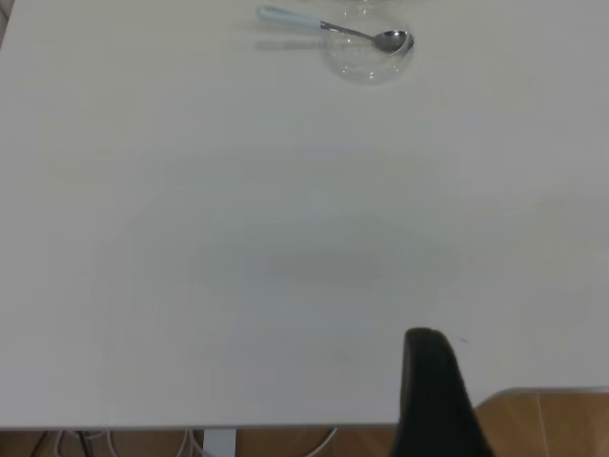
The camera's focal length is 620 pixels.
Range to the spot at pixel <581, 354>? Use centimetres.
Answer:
That's 45.6cm.
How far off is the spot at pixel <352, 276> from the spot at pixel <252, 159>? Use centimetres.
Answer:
I'd say 13.9cm.
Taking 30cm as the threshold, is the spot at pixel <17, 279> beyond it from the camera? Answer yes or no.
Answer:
Yes
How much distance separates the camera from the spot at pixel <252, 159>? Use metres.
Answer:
0.542m or so.
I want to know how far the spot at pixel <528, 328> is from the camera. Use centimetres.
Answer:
Estimated at 46.6cm.
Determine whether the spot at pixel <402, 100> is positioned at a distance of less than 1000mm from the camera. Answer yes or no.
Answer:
Yes
